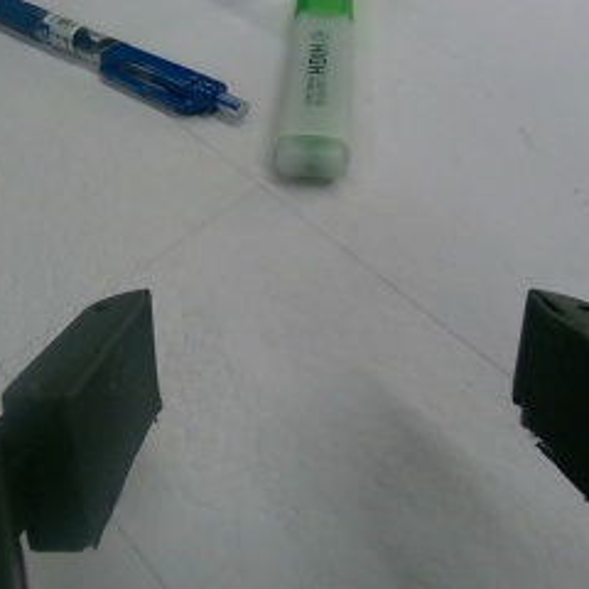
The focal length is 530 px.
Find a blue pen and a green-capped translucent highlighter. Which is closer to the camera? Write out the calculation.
Blue pen: pixel (168, 84), depth ~ 19.0 cm
Green-capped translucent highlighter: pixel (312, 141), depth ~ 16.5 cm
Comparison: 16.5 < 19.0
Answer: green-capped translucent highlighter
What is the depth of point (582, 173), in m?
0.18
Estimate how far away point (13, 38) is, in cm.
21.6
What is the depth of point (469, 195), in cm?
17.3
